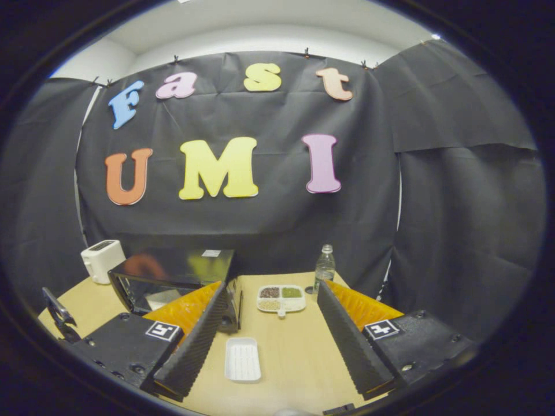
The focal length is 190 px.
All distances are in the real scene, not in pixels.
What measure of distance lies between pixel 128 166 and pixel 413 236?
1.43 metres

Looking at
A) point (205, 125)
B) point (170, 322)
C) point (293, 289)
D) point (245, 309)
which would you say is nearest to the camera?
point (170, 322)

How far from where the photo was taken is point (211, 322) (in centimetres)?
9.2

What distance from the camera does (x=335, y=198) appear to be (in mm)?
796

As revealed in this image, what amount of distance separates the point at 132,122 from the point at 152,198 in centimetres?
49.7

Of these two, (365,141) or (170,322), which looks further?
(365,141)

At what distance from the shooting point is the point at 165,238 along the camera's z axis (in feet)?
2.36

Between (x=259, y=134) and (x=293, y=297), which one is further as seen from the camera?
(x=259, y=134)

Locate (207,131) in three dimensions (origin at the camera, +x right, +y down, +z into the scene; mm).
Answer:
(-309, -391, 724)

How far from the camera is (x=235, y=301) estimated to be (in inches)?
15.84

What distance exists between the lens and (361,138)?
0.77m

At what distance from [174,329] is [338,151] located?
850mm

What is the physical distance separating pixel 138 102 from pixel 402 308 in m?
1.91

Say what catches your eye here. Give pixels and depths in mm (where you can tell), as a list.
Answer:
- bottle (325,266): 507 mm
- compartment dish (280,297): 539 mm
- white tray (243,359)
- oven (170,277): 353 mm

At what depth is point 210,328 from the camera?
88 millimetres

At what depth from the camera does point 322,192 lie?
785mm

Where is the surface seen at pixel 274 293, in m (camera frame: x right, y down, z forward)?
(-0.006, 0.325, 0.561)

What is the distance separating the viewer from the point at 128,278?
323 millimetres
